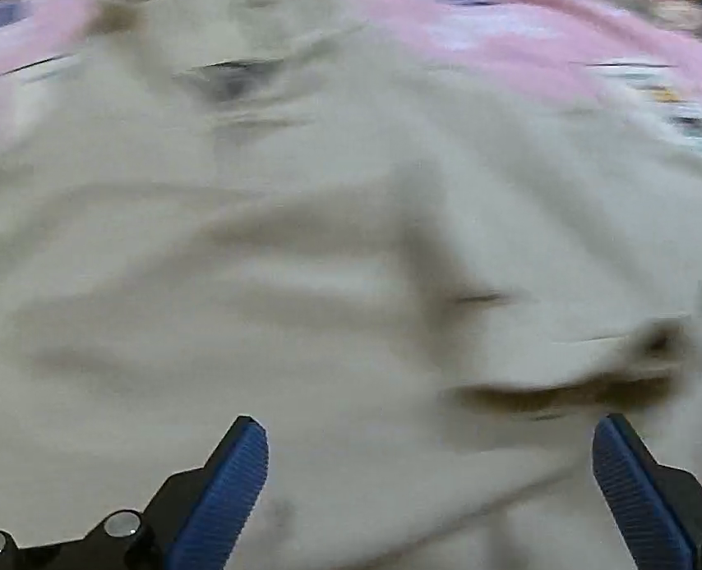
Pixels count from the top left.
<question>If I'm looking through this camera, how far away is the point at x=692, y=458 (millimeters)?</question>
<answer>About 206 millimeters.</answer>
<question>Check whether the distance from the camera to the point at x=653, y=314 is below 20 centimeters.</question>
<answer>no</answer>
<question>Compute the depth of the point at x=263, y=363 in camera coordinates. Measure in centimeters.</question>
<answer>The depth is 23.9 centimeters.</answer>
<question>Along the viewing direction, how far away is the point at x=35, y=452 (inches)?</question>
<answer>Close to 7.9 inches.</answer>
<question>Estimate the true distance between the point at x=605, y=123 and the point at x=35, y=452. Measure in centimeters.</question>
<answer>About 49.8 centimeters apart.</answer>
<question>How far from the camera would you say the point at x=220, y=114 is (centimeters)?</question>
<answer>34.2 centimeters.</answer>
